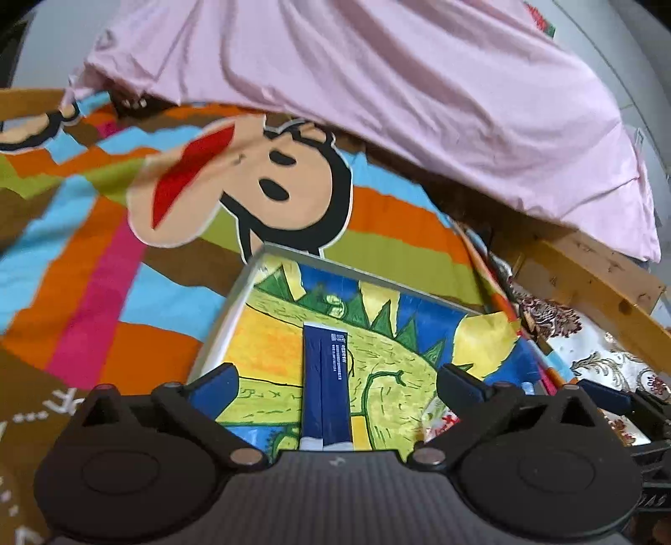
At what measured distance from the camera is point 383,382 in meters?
0.287

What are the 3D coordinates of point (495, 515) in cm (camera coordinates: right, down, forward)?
(2.7, 3.8, 3.8)

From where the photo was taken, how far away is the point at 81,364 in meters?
0.155

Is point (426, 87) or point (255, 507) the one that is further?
point (426, 87)

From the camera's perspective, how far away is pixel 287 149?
0.448 m

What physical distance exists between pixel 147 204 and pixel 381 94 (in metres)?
0.482

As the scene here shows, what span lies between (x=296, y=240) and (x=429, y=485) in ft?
1.196

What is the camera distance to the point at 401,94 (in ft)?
1.712

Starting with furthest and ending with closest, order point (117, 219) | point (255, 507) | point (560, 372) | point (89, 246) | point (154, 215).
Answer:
point (560, 372), point (154, 215), point (117, 219), point (89, 246), point (255, 507)

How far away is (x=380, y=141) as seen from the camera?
0.539 meters

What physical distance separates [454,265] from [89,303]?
0.490m

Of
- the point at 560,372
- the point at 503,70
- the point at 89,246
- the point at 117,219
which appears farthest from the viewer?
the point at 503,70

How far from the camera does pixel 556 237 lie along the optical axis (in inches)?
23.57

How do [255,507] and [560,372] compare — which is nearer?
[255,507]

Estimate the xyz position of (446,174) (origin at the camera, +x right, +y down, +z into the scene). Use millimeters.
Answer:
(215, -234, 566)

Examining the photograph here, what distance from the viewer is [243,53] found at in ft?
1.629

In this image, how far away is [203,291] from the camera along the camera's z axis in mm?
280

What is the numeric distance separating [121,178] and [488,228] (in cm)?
83.9

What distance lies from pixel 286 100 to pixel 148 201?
0.348 m

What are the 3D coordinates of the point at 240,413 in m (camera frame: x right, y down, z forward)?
(-0.072, 0.090, 0.209)

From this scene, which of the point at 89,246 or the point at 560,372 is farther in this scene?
the point at 560,372

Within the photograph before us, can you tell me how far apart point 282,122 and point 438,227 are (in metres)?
0.324

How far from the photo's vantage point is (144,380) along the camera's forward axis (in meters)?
0.184
